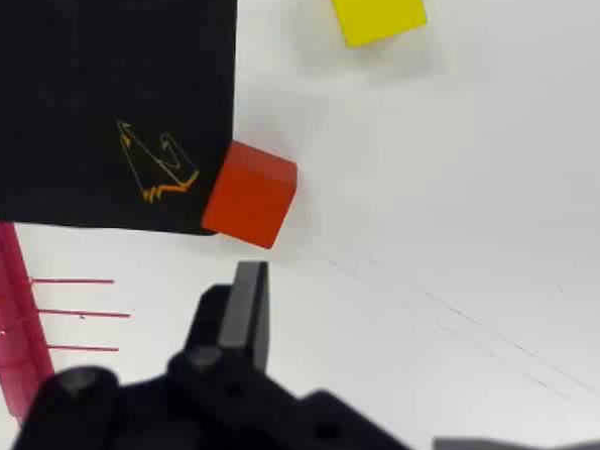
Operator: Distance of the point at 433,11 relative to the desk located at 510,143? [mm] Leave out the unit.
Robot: 105
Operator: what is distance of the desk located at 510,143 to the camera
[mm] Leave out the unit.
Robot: 497
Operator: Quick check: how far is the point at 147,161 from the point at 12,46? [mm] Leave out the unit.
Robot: 113
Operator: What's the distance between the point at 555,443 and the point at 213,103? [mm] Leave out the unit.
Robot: 386
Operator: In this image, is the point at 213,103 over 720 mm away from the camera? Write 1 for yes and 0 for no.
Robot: 0
